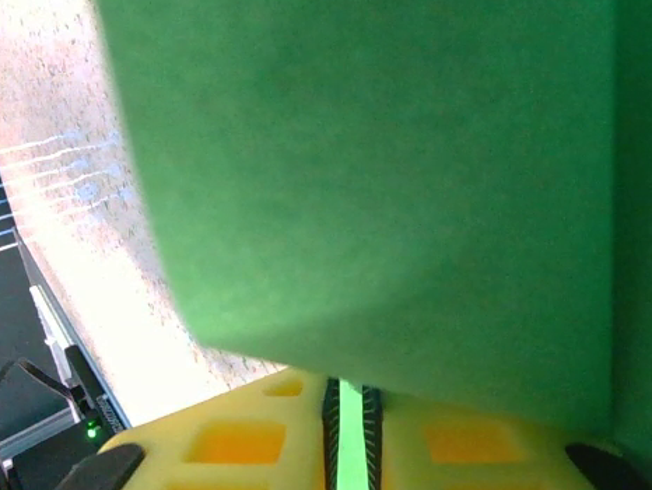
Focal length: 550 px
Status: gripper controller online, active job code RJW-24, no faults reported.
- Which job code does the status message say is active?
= RJW-24
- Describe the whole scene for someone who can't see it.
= A large, plain green surface fills most of the view, very close to the camera. Yellow gripper fingers with dark ridged inner edges reach in from the bottom. On the left are a bright, speckled surface and some dark equipment.
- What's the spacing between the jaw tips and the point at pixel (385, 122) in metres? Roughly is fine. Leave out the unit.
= 0.05
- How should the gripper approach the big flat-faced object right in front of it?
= Slowly and gently, to avoid bumping it.
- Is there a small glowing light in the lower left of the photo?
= Yes, there is.
